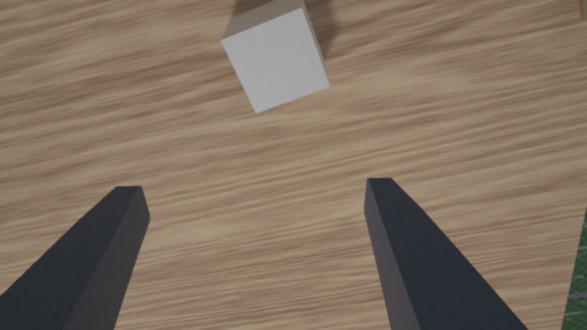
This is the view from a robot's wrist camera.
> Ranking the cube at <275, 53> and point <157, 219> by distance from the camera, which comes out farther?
Point <157, 219>.
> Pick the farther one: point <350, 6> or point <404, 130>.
Point <404, 130>.
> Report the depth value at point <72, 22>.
27.6 centimetres.
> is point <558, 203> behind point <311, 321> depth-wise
No.
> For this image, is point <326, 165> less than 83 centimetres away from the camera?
Yes.
